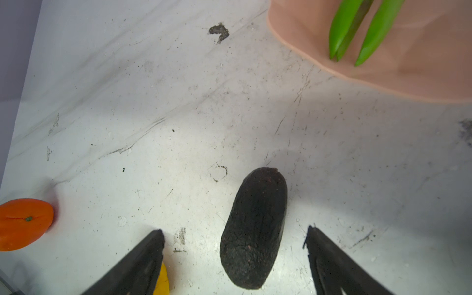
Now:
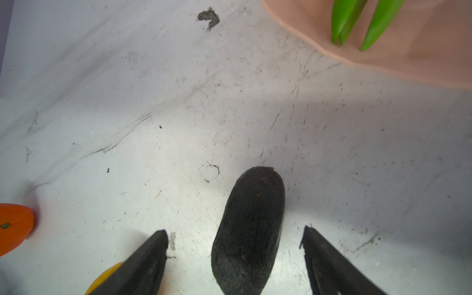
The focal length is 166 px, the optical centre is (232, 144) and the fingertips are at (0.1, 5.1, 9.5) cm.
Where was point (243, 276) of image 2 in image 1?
[249, 264]
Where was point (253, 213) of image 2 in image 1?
[258, 208]
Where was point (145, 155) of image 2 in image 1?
[158, 156]
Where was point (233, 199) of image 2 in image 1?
[240, 196]
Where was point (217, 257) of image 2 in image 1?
[226, 247]
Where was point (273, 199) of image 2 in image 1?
[277, 197]
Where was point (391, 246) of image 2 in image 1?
[386, 243]
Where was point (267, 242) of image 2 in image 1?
[271, 235]
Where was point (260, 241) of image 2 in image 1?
[265, 233]
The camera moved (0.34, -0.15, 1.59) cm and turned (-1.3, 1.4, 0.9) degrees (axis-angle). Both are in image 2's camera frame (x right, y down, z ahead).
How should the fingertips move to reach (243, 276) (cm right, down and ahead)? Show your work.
In image 1: (249, 264)
Lens distortion: small
Without the rotation = (249, 264) rotated by (1.3, -1.4, -0.9) degrees = (246, 258)
Disparity in y = 258 - 276 = -18 px
Pixels from centre = 258 - 144 = 114 px
Depth = (focal length * move down - pixels from centre * move ahead) / disparity = (166 * (-0.15) - 114 * 1.59) / (-18) = (-24.9 - 181.26) / (-18) = -206.16 / (-18) = 11.5 cm
Right of the camera ~ 0.8 cm
Down from the camera ~ 8.6 cm
From the fingertips = (right, down, depth) - fingertips = (0.8, 8.6, 11.5) - (0.1, 5.1, 9.5) = (0.7, 3.5, 2.0) cm
Between the fingers? no
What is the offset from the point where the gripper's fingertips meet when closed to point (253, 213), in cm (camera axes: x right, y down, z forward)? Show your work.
In image 1: (258, 208)
Lens distortion: small
Without the rotation = (258, 208) rotated by (1.3, -1.4, -0.9) degrees = (255, 203)
Disparity in y = 203 - 213 = -10 px
Pixels from centre = 203 - 144 = 59 px
Depth = (focal length * move down - pixels from centre * move ahead) / disparity = (166 * (-0.15) - 59 * 1.59) / (-10) = (-24.9 - 93.81) / (-10) = -118.71 / (-10) = 11.9 cm
Right of the camera ~ 1.5 cm
Down from the camera ~ 4.6 cm
From the fingertips = (right, down, depth) - fingertips = (1.5, 4.6, 11.9) - (0.1, 5.1, 9.5) = (1.4, -0.5, 2.4) cm
Between the fingers? no
